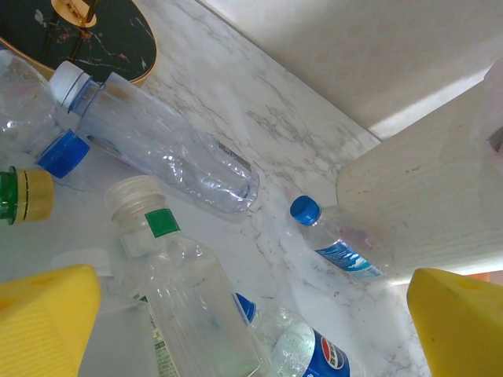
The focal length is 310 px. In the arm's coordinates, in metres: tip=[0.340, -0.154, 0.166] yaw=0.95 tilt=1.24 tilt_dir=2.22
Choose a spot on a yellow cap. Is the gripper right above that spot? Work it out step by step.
Yellow cap: pixel (35, 188)
Where the gripper would land: (116, 328)
Error right in the picture ≈ -0.062 m
Error up in the picture ≈ 0.063 m
Picture right, in the arm's axes = (cos(yaw), sin(yaw)) = (cos(0.95), sin(0.95)) = (0.582, 0.813)
Picture up, in the arm's axes = (-sin(yaw), cos(yaw)) = (-0.813, 0.582)
Move = error right × picture right + error up × picture up = -0.062 × (0.582, 0.813) + 0.063 × (-0.813, 0.582) = (-0.087, -0.014) m
New position = tip + move = (0.340, -0.154) + (-0.087, -0.014) = (0.253, -0.168) m
Distance to move = √((-0.087)² + (-0.014)²) = 0.088 m
Lined up (within 0.02 m)? 0.088 ≥ 0.02, so no
